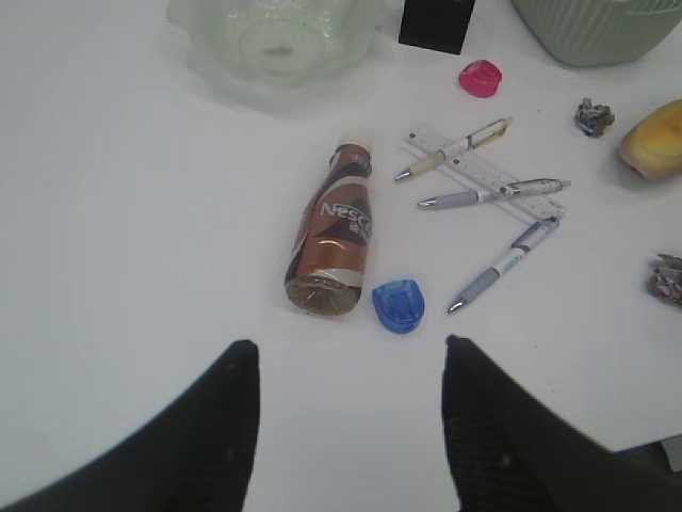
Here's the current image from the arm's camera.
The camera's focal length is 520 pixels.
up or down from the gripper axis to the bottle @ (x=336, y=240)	Down.
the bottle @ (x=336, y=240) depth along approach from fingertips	256 mm.
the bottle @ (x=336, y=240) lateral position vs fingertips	Left by 8 mm.
